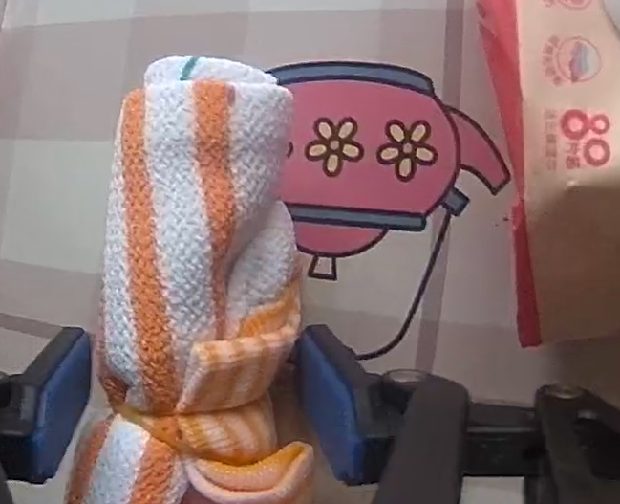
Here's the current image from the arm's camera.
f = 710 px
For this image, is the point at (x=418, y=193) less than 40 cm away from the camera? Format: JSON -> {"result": true}
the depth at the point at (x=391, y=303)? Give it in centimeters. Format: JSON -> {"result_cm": 16.4}
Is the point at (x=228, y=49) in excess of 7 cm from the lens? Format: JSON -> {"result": true}
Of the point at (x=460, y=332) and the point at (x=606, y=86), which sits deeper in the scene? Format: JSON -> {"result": "point at (x=460, y=332)"}
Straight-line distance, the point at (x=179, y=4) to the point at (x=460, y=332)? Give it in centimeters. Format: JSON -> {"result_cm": 11.5}
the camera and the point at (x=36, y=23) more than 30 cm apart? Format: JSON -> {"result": false}
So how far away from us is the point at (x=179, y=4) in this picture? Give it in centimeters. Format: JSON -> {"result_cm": 18.7}
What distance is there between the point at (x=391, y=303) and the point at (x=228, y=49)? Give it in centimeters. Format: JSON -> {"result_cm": 7.8}
